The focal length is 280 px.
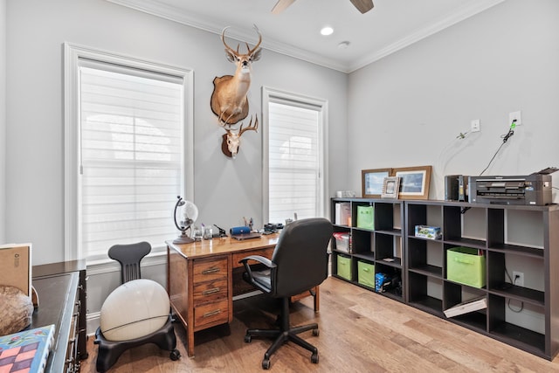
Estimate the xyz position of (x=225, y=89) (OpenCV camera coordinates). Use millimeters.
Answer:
(-541, -977, 2791)

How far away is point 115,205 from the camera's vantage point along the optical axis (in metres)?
2.43

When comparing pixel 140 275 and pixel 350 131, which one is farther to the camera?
pixel 350 131

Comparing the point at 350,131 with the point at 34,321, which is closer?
the point at 34,321

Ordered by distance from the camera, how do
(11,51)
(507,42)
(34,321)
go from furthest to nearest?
1. (507,42)
2. (11,51)
3. (34,321)

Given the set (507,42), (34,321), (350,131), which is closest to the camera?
(34,321)

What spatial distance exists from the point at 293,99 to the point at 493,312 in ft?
9.53

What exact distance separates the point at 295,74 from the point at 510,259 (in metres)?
2.91

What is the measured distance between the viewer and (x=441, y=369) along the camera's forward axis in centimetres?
187

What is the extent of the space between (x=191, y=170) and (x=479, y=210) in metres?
2.75

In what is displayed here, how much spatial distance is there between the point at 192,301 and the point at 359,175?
266 centimetres

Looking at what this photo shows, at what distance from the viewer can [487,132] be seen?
2.55 meters

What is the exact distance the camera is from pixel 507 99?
2432 mm

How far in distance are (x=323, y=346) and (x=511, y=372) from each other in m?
1.24

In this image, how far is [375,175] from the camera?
3.54 meters

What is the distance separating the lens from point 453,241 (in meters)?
2.55

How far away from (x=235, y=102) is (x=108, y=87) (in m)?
1.10

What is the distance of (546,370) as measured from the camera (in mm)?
1854

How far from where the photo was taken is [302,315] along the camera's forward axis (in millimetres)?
2664

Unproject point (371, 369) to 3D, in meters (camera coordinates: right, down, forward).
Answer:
(0.63, 1.25, 1.89)

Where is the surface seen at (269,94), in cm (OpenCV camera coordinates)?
(-12, -107, 323)

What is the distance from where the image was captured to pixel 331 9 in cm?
265
